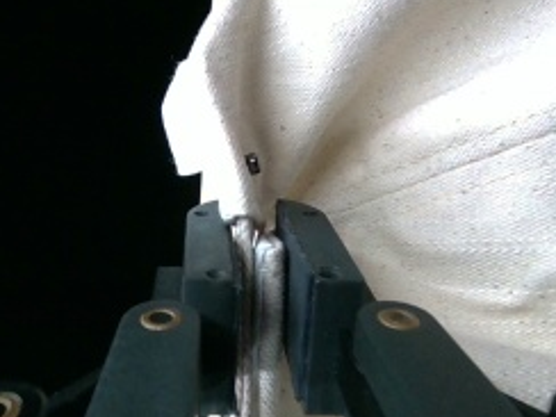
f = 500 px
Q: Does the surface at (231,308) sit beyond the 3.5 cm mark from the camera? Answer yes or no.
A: yes
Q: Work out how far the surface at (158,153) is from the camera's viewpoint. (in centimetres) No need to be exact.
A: The surface at (158,153) sits about 139 cm away.
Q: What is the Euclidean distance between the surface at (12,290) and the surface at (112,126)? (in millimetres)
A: Estimated: 495 mm.
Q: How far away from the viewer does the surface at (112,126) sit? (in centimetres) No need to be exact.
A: Approximately 129 cm.
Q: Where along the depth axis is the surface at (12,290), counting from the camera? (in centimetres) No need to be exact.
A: Somewhere near 113 cm.
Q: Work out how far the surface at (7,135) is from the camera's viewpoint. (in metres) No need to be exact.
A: About 1.09 m from the camera.
